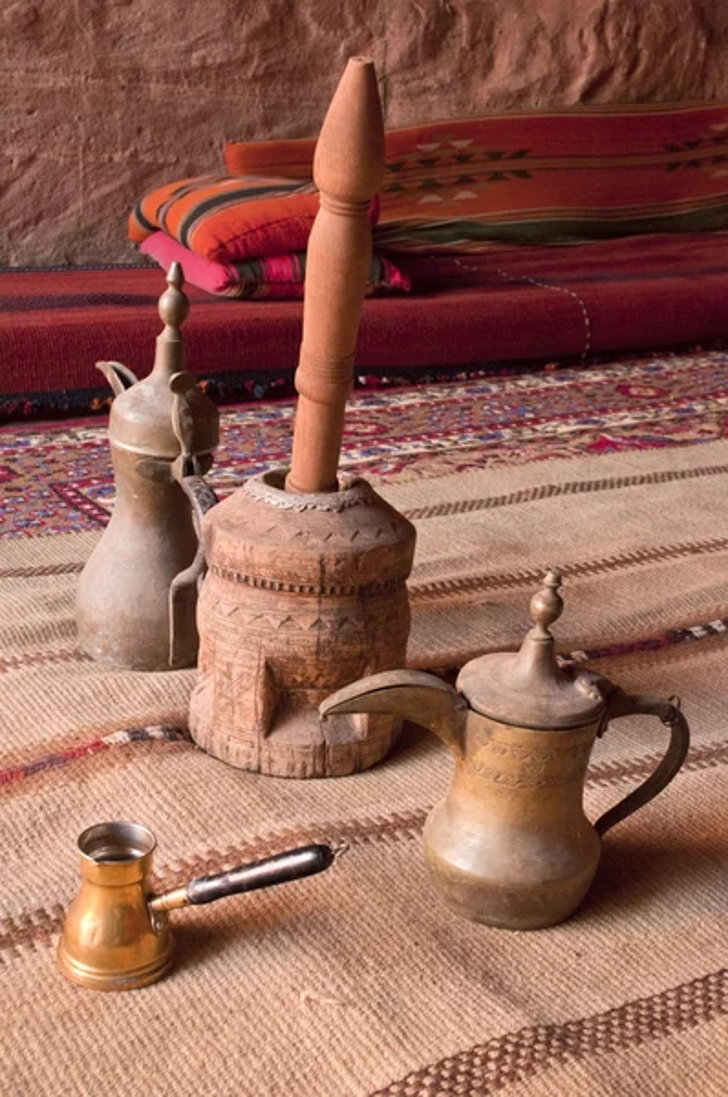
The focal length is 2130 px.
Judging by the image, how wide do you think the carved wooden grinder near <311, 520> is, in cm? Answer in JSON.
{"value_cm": 13.6}
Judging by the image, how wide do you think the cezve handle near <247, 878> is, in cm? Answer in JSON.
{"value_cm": 1.5}
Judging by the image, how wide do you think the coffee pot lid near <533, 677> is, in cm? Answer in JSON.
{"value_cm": 9.9}
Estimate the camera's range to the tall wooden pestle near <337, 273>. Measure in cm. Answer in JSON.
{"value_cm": 146.4}
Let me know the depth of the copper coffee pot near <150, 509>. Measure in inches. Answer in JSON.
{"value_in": 65.5}
